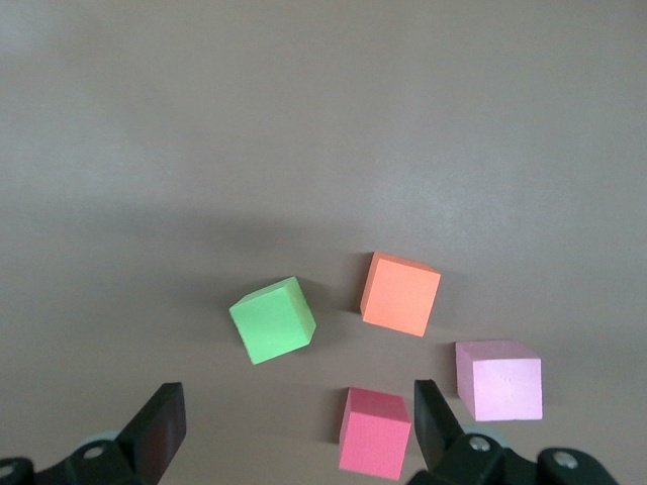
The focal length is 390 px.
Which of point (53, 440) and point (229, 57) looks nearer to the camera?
point (229, 57)

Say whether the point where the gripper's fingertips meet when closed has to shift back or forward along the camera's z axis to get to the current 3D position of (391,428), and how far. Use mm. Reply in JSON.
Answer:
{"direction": "forward", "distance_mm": 210}

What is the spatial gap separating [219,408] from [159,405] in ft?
1.133

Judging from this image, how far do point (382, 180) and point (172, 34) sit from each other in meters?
0.274

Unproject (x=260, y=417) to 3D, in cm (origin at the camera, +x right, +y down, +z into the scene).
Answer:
(-7.4, 19.6, 43.9)

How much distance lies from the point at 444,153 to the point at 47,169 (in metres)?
0.437

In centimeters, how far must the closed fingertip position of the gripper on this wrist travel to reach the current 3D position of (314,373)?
28.1

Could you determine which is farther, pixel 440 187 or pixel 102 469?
pixel 440 187

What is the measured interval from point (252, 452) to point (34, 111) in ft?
1.483

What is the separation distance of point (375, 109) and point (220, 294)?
26.0 centimetres

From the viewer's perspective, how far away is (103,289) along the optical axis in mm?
439

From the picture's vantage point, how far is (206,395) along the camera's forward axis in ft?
1.445

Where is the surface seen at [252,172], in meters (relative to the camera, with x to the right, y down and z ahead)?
(-0.079, -0.077, 0.422)

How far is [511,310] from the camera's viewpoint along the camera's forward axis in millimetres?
417

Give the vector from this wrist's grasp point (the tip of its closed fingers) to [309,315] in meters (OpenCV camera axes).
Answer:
(-0.006, 0.017, 0.255)

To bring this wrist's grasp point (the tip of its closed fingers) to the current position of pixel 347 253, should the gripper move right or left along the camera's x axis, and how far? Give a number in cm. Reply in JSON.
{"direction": "right", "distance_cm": 3.4}

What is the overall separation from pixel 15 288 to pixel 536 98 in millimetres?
609

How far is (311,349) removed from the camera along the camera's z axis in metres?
0.431

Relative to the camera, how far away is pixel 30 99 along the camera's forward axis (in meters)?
0.429

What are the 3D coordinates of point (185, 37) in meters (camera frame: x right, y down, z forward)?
(-0.151, -0.221, 0.416)

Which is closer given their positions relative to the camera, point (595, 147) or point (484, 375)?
point (484, 375)

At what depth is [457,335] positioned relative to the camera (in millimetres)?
422

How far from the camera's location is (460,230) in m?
0.415

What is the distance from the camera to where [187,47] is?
0.416 m

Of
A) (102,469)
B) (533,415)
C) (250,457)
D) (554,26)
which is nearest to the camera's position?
(102,469)

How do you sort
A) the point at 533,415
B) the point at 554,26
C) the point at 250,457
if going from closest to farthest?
the point at 533,415
the point at 554,26
the point at 250,457

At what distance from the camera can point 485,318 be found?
419mm
